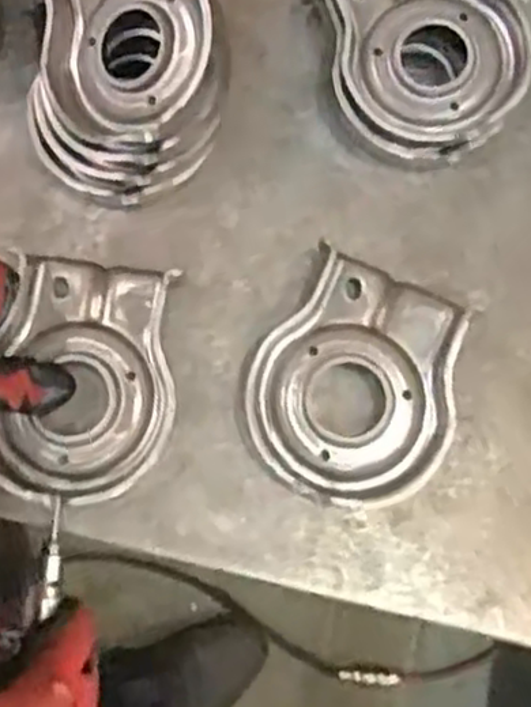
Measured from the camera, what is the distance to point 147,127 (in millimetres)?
443

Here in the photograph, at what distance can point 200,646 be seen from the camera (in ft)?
3.67

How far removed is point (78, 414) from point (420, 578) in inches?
7.57

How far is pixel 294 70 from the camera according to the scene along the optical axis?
527 millimetres

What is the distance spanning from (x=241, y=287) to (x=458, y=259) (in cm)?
12.2

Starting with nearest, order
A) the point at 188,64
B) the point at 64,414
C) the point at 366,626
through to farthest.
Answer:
the point at 188,64 → the point at 64,414 → the point at 366,626

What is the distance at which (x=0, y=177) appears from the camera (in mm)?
506

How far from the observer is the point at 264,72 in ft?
1.73

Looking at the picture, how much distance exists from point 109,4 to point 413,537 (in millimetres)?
314

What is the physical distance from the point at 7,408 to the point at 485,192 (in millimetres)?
286

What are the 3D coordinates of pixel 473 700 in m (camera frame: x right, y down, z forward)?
(0.249, 0.412, 1.195)

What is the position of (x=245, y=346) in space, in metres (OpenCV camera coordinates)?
(-0.011, -0.006, 0.495)

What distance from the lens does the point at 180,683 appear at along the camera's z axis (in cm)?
109.4

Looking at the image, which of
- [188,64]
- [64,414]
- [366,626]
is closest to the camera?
[188,64]

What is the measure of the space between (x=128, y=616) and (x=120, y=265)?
0.78 metres

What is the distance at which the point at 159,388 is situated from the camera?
471mm

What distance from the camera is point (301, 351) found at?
48.6 cm

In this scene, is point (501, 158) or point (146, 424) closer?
point (146, 424)

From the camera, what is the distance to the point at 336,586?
47.6cm

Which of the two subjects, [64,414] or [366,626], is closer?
[64,414]

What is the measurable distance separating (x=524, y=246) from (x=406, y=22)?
0.477 ft

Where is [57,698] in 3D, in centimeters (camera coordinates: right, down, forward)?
(-9.1, 14.7, 41.9)

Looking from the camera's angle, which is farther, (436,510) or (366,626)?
(366,626)
